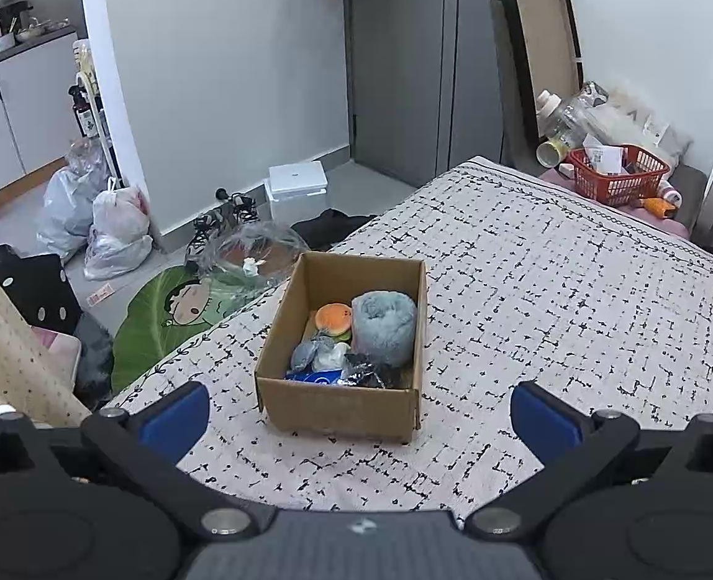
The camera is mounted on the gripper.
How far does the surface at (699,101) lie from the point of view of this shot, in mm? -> Roughly 888 millimetres.
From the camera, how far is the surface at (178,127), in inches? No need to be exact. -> Roughly 53 inches.
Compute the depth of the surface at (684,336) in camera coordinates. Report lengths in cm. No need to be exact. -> Roughly 52 centimetres.
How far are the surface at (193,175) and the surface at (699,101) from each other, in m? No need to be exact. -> Roughly 1.56 metres.
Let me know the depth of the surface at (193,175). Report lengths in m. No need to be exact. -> Roughly 1.47 metres.
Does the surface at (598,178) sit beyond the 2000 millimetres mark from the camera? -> No.
